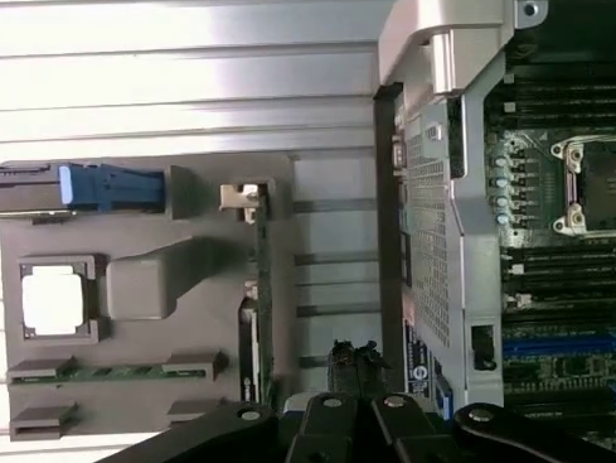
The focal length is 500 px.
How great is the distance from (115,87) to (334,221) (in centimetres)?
19.5

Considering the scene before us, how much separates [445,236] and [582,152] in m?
0.19

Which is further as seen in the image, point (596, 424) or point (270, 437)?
point (596, 424)

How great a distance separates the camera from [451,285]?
0.752 feet

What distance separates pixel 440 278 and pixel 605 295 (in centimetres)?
18.8

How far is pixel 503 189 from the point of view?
1.167 ft

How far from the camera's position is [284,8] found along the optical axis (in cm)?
37.0

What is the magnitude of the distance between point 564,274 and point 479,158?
18.8cm

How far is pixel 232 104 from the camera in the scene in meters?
0.38

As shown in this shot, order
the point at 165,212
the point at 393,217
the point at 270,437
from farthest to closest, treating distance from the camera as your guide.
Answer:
1. the point at 393,217
2. the point at 165,212
3. the point at 270,437

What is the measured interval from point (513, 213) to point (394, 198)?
0.09m

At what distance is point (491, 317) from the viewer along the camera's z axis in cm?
21.3

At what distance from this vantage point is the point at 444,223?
237 millimetres

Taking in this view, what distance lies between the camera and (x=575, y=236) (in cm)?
35.6

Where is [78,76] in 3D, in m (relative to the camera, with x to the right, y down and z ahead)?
(-0.174, -0.118, 0.377)

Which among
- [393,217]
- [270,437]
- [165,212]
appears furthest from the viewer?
[393,217]

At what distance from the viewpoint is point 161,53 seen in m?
0.38

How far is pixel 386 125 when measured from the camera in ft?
1.17

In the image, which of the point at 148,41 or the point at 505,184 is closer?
the point at 505,184

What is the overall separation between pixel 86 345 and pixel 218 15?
26.8cm

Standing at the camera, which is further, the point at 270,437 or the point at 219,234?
the point at 219,234

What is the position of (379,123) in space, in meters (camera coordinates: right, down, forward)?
(0.053, -0.079, 0.357)

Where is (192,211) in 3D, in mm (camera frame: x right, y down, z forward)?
(-87, -15, 376)
